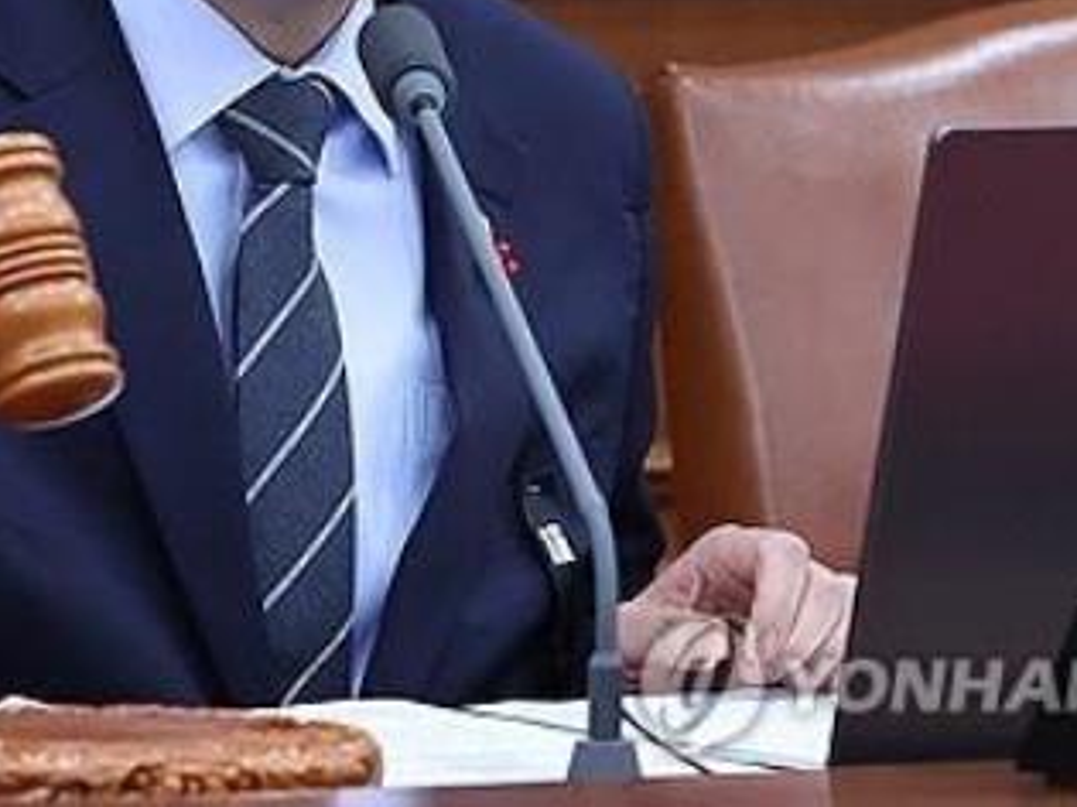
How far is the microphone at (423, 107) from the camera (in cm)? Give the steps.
Edge pixels: (403, 2), (629, 782)
Actual size across the line of sight ≈ 29.0 cm
Apparent size = √((629 - 403)² + (782 - 2)²) = 812 px
Focal length ≈ 15360 px
Distance = focal length · actual size / apparent size = 15360 · 29.0 / 812 = 548.6 cm
